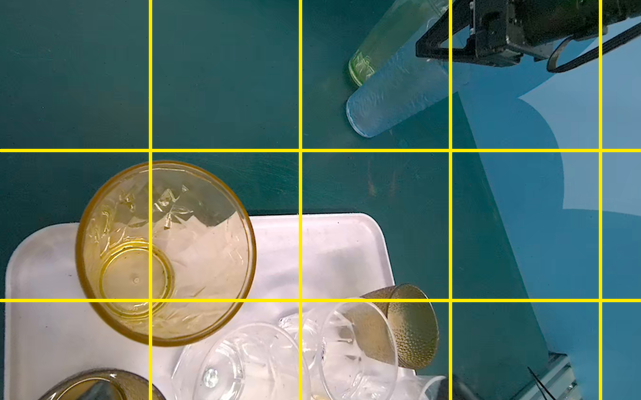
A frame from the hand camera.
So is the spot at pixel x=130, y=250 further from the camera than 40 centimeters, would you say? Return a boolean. False
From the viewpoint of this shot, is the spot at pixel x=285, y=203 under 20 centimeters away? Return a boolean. False
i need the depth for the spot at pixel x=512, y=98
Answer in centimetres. 68.8
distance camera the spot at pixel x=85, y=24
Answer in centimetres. 27.3
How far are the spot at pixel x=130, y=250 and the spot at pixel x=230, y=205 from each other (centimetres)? 13.5
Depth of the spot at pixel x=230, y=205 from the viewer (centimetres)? 16.6
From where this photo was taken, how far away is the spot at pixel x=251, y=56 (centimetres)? 38.9
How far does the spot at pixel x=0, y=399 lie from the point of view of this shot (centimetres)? 17.5
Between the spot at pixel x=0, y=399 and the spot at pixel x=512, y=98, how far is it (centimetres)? 82.5
